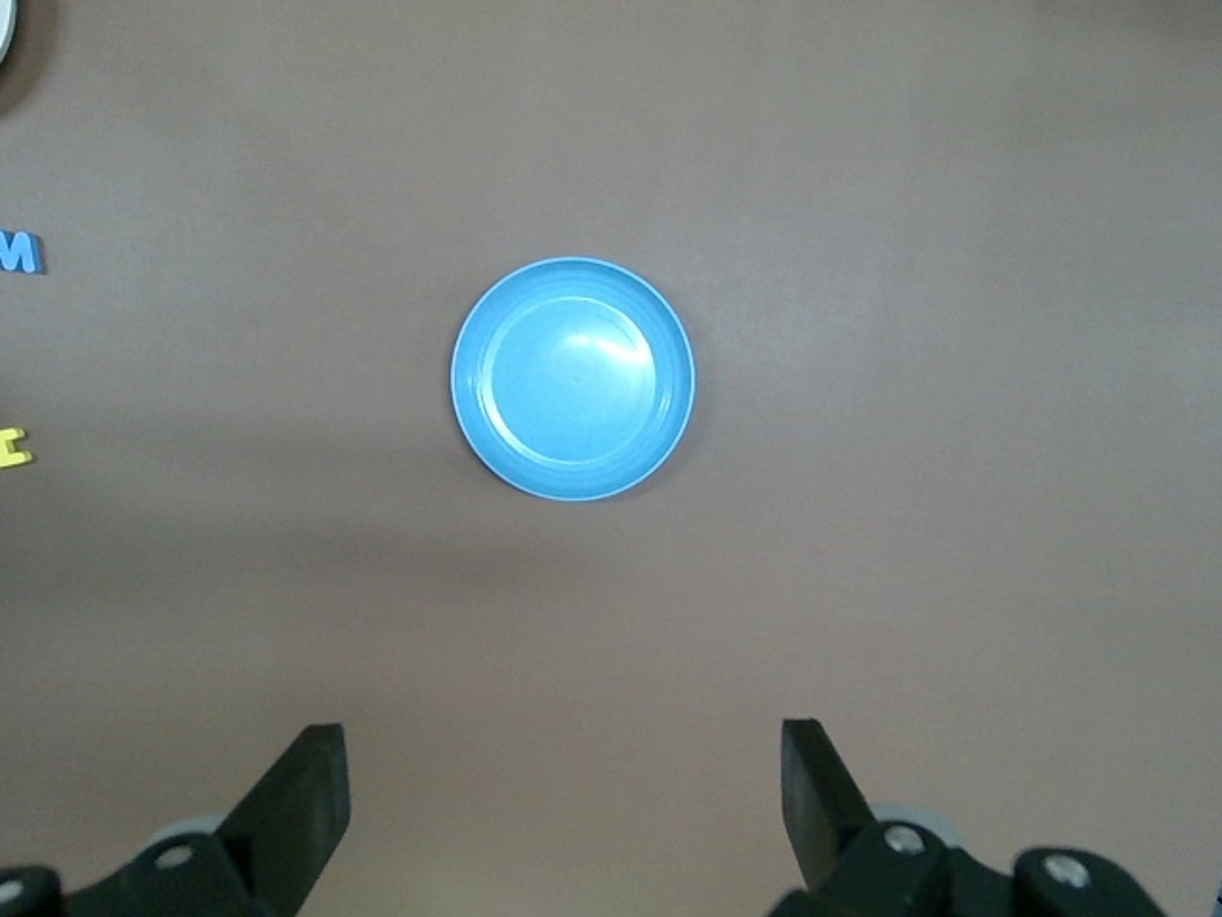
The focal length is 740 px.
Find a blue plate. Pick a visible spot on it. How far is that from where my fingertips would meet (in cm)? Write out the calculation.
Where the fingertips would meet: pixel (566, 730), depth ≈ 16.4 cm
Blue plate: pixel (569, 371), depth ≈ 61.4 cm
Ahead = object depth - fingertip depth = 61.4 - 16.4 = 45.0 cm
Right of the fingertips ≈ -2.7 cm
Down from the fingertips ≈ -13.4 cm
Distance = sqrt(ahead^2 + right^2 + down^2) = sqrt(45.0^2 + (-2.7)^2 + (-13.4)^2) = 47.0 cm
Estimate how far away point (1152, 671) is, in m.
0.674
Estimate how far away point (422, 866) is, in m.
0.674
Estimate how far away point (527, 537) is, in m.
0.639
